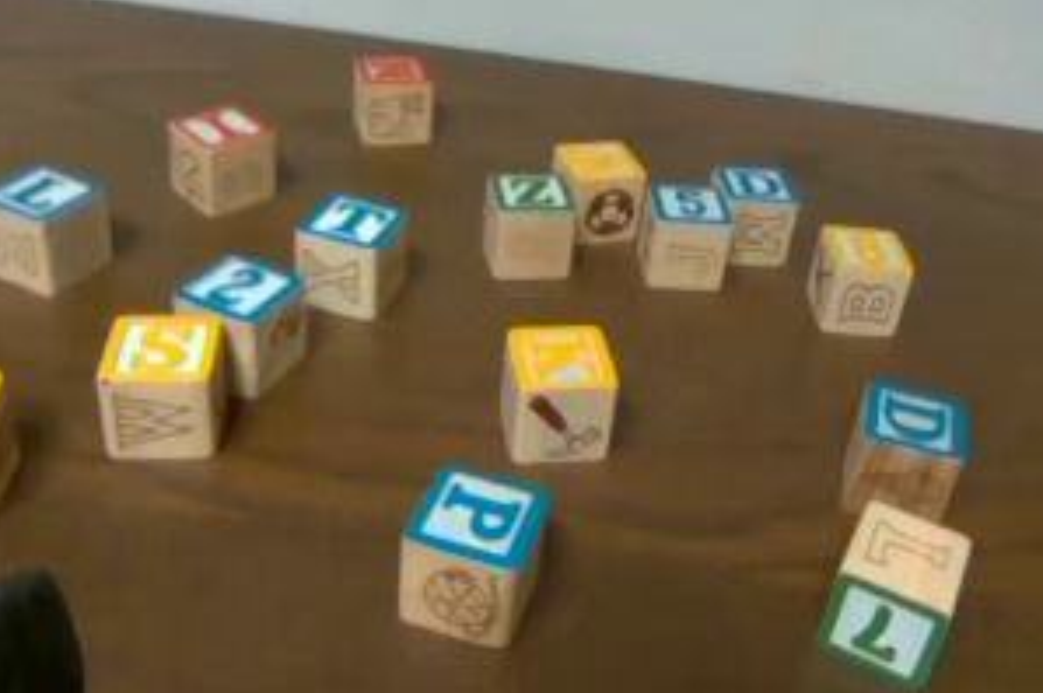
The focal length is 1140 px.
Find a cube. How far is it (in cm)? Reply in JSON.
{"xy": [477, 526], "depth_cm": 28.2}
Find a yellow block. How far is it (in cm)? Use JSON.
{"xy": [166, 348], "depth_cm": 32.2}
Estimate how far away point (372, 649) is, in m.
0.28
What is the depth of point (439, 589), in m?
0.28
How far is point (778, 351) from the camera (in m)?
0.42
